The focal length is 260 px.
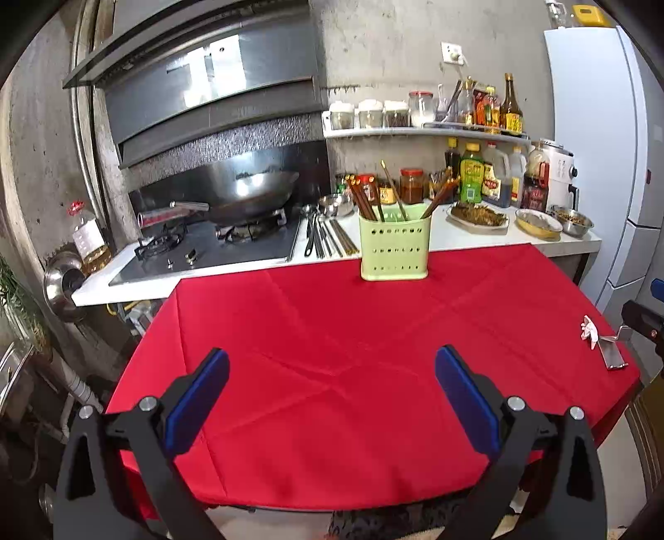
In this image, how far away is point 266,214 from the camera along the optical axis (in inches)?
28.67

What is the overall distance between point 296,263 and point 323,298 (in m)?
0.17

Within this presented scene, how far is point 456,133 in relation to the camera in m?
0.69

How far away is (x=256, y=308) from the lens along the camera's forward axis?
0.49m

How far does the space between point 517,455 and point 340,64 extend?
1016 millimetres

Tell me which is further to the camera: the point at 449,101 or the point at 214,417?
the point at 449,101

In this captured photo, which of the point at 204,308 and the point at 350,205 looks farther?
the point at 350,205

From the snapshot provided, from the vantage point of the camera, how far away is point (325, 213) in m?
0.83

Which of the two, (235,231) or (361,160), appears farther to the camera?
(361,160)

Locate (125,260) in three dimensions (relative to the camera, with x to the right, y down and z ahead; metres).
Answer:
(-0.884, -0.086, 0.839)

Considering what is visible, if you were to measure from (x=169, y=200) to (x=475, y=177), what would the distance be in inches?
50.47

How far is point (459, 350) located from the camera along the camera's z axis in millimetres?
351

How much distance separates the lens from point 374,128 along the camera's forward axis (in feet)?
2.30

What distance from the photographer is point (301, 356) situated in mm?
383

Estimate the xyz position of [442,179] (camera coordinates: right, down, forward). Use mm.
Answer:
(417, -378, 845)

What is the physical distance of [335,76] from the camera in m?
0.69

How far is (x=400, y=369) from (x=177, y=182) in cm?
107.0

